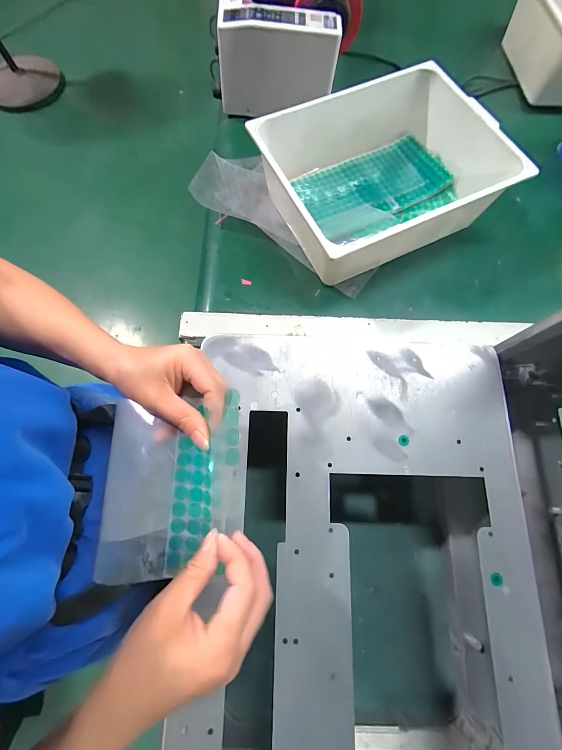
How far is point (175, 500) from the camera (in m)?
0.231
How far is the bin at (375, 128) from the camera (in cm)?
53.1
